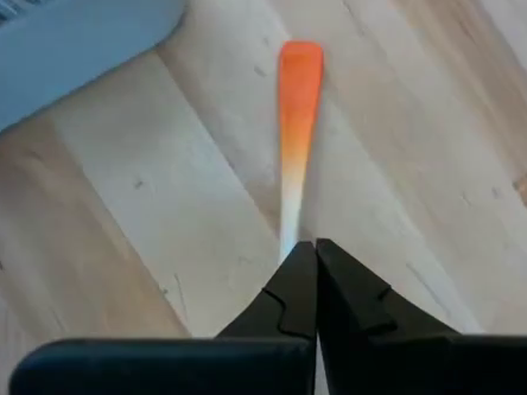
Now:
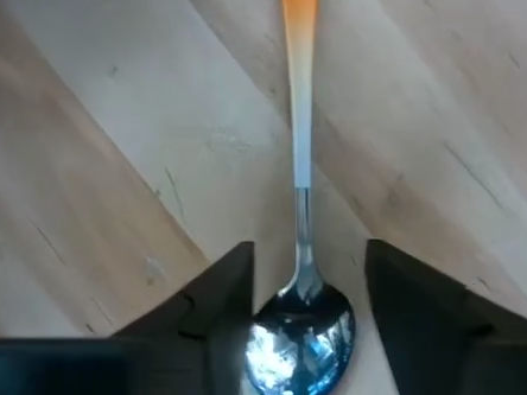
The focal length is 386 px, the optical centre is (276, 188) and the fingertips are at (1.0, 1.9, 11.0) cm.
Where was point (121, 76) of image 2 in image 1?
[146, 190]
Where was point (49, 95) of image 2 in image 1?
[81, 202]
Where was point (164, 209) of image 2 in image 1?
[168, 305]
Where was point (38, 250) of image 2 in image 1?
[50, 333]
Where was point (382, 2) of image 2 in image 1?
[364, 145]
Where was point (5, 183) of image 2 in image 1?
[31, 273]
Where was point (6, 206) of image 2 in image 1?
[29, 294]
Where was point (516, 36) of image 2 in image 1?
[468, 181]
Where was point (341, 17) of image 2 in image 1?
[330, 155]
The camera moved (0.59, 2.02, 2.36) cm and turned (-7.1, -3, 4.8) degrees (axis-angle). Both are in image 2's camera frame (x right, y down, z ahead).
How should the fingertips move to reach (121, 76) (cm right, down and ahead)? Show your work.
Same point in image 1: (146, 190)
Lens distortion: small
Corrected for the turn = (146, 190) rotated by (7.1, 3, -4.8) degrees = (166, 152)
Parallax in y = 152 - 76 = 76 px
Pixels from centre = 152 - 188 = -36 px
Depth = (focal length × move down - pixels from centre × move ahead) / parallax = (386 × 2.02 - (-36) × 2.36) / 76 = (779.72 - (-84.96)) / 76 = 864.68 / 76 = 11.4 cm
Right of the camera = (x - centre x) × depth / focal length = (121 - 276) × 11.4 / 386 = -4.6 cm
Down from the camera = (y - centre y) × depth / focal length = (76 - 188) × 11.4 / 386 = -3.3 cm
Offset = (right, down, depth) - fingertips = (-4.6, -3.3, 11.4) - (1.0, 1.9, 11.0) = (-5.6, -5.2, 0.4) cm
Would the fingertips close on that exact spot? no
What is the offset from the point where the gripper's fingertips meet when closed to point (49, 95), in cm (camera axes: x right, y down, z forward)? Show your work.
Same point in image 1: (81, 202)
Lens distortion: small
Corrected for the turn = (81, 202) rotated by (7.1, 3, -4.8) degrees = (105, 169)
Parallax in y = 169 - 95 = 74 px
Pixels from centre = 169 - 188 = -19 px
Depth = (focal length × move down - pixels from centre × move ahead) / parallax = (386 × 2.02 - (-19) × 2.36) / 74 = (779.72 - (-44.84)) / 74 = 824.56 / 74 = 11.1 cm
Right of the camera = (x - centre x) × depth / focal length = (49 - 276) × 11.1 / 386 = -6.5 cm
Down from the camera = (y - centre y) × depth / focal length = (95 - 188) × 11.1 / 386 = -2.7 cm
Offset = (right, down, depth) - fingertips = (-6.5, -2.7, 11.1) - (1.0, 1.9, 11.0) = (-7.5, -4.6, 0.1) cm
Would the fingertips close on that exact spot? no
